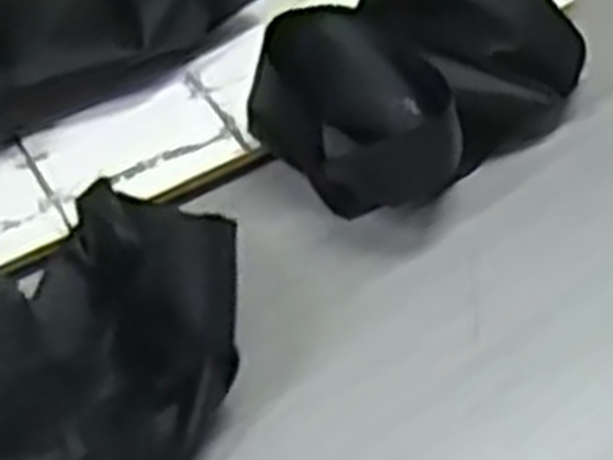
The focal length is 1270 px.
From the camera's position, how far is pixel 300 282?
0.684 metres

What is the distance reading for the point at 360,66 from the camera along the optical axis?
27.04 inches

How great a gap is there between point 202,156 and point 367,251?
0.122 meters

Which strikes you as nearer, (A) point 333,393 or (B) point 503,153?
(A) point 333,393

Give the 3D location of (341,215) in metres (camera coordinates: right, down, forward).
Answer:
(0.020, -0.008, 0.717)

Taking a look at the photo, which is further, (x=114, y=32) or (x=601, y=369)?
(x=114, y=32)

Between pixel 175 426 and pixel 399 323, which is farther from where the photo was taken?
pixel 399 323

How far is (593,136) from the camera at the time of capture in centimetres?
72.5

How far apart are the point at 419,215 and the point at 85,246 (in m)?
0.185

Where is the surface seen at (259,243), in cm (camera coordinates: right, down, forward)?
(-2.6, 0.7, 70.7)

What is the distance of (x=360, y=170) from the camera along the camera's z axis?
675mm

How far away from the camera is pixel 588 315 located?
64.0cm

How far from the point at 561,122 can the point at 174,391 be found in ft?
1.026

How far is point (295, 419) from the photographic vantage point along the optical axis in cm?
61.7

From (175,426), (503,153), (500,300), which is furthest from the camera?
(503,153)

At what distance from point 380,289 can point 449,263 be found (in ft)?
0.134

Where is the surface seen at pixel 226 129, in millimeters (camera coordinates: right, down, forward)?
(-48, -60, 760)

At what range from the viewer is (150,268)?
2.058 feet

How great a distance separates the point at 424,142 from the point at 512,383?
139 millimetres

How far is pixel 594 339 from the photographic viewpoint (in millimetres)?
630

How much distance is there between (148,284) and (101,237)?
52 mm

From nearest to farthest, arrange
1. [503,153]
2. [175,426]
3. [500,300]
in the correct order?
[175,426] < [500,300] < [503,153]

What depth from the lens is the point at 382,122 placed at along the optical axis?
2.223 feet
